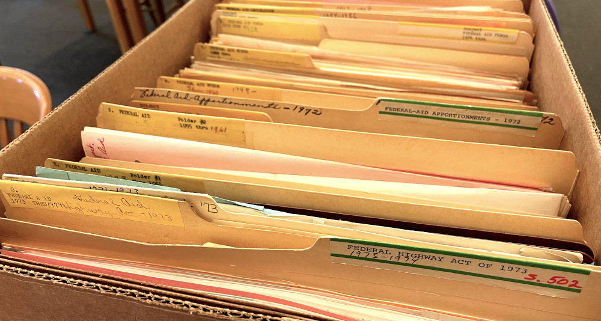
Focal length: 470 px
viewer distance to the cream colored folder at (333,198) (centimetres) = 24.0
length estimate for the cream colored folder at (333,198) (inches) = 10.9
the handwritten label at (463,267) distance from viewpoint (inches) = 8.0
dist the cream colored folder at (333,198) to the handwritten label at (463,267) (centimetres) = 7.0
